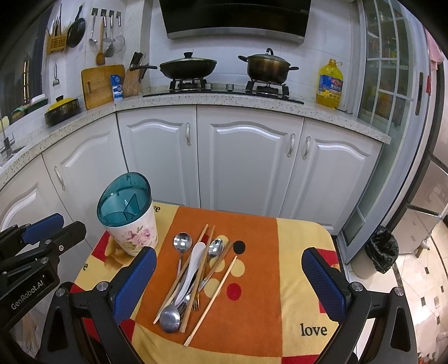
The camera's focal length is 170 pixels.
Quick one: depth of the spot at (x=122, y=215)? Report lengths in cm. roughly 30 centimeters
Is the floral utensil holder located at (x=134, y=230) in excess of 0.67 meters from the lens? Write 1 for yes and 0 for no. 0
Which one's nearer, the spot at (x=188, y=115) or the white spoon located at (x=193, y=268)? the white spoon located at (x=193, y=268)
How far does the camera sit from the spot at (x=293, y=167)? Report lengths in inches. roughly 30 inches
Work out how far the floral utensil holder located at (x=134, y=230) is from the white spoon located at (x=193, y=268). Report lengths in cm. roughly 13 centimeters
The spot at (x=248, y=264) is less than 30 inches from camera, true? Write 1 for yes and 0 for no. 1
